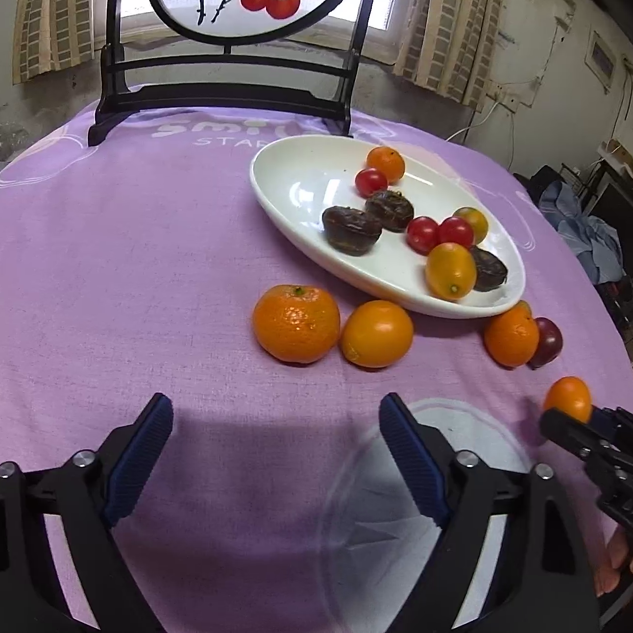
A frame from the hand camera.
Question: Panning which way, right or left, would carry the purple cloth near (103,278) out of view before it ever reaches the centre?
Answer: Right

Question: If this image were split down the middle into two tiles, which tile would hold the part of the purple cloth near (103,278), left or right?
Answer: Left

